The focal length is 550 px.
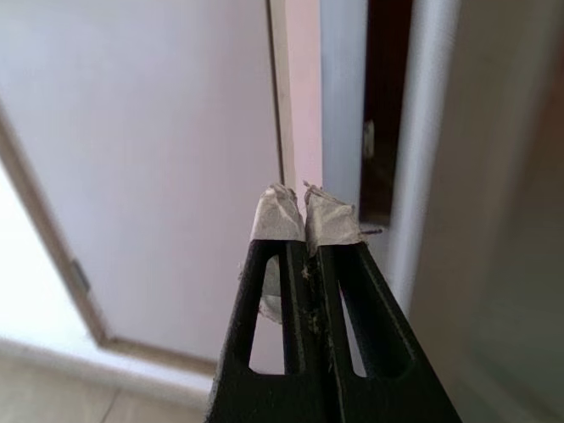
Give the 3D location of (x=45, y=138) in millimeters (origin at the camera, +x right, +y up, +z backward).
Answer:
(-426, 131, -955)

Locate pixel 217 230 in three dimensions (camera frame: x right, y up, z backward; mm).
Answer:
(-122, -34, -989)

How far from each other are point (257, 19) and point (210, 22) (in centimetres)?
6.5

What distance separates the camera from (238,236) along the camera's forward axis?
98.6cm

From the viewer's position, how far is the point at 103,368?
4.867ft

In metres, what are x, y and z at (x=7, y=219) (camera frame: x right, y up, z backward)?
(-0.582, -0.015, -1.115)

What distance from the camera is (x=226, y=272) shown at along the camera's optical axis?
106.9cm

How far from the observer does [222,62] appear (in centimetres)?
75.0

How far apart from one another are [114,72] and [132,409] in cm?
101.0

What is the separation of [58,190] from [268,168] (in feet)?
1.504

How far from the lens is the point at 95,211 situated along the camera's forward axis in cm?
105.9

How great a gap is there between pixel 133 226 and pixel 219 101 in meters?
0.378

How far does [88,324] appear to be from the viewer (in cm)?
134.6

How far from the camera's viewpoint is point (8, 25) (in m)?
0.806

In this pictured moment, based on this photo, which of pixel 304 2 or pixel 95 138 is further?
pixel 95 138

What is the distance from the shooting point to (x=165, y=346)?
1.358 metres

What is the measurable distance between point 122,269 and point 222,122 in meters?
0.508

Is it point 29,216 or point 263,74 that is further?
point 29,216

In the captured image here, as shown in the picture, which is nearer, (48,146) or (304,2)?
(304,2)

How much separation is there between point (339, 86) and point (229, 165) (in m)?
0.430

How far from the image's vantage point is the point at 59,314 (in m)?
1.337
